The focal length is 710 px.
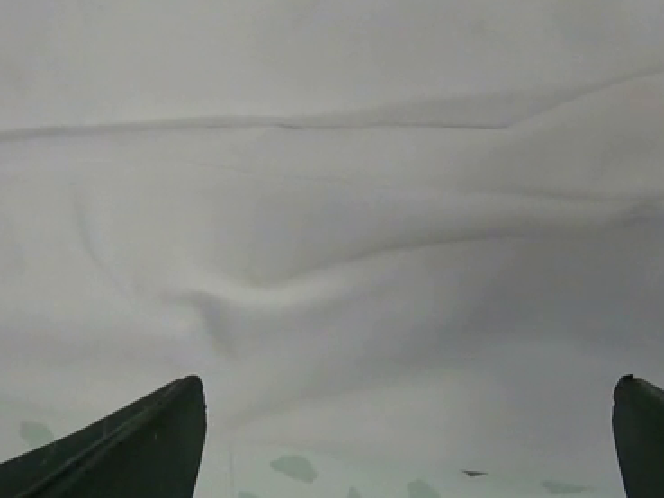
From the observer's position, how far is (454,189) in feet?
0.63

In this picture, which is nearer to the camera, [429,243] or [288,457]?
[429,243]

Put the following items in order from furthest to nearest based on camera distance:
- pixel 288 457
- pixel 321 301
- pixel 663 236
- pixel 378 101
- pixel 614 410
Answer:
pixel 288 457
pixel 321 301
pixel 378 101
pixel 663 236
pixel 614 410

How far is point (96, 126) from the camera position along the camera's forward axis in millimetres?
232

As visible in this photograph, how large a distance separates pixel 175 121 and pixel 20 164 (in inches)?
2.50

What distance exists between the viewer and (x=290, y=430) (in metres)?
0.23

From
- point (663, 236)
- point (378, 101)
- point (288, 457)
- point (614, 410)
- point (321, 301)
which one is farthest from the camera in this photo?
point (288, 457)

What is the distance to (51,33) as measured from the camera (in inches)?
9.01

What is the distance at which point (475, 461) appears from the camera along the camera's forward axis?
8.28 inches

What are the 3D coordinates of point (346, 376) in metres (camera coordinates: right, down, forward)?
(0.005, 0.040, 0.221)

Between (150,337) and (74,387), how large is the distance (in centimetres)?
4.4

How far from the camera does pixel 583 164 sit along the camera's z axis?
175 mm

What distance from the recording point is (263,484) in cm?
24.7

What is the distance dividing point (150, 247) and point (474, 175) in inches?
4.29

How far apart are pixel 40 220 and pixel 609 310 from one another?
0.19 m

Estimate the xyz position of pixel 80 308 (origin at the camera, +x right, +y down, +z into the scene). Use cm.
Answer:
(-8.7, 2.1, 25.6)

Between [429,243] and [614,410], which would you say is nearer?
[614,410]

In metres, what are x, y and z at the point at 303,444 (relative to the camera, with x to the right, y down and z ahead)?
(-0.009, 0.066, 0.235)

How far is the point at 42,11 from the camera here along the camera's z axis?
22.8cm

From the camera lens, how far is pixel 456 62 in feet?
0.60

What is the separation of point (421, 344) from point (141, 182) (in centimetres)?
10.1

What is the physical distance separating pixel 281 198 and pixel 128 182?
5.3 centimetres
